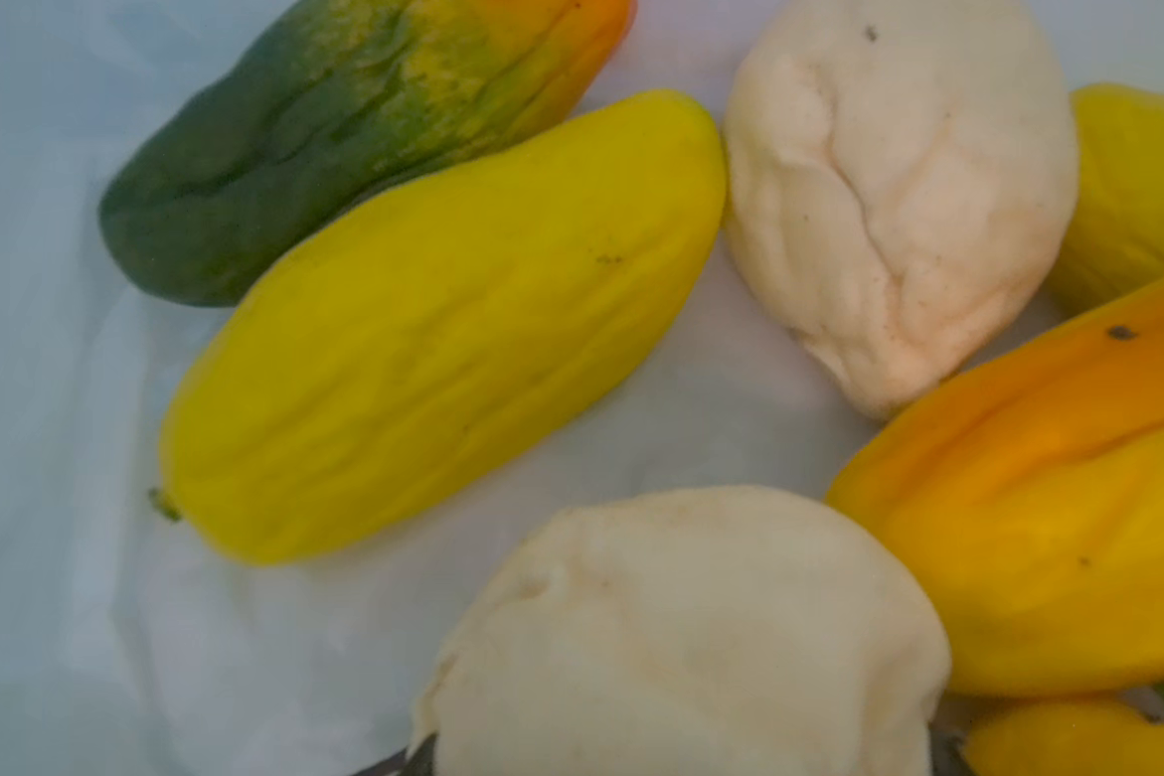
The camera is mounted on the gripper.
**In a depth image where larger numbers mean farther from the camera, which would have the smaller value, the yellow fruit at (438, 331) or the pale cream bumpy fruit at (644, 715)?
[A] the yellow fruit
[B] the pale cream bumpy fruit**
B

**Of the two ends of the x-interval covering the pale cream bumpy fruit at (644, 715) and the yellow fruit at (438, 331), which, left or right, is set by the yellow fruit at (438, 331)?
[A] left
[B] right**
A

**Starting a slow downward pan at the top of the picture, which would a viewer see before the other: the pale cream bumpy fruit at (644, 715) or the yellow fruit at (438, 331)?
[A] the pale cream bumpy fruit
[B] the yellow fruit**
B

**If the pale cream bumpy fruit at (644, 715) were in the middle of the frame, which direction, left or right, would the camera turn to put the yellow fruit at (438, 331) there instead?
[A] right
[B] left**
B

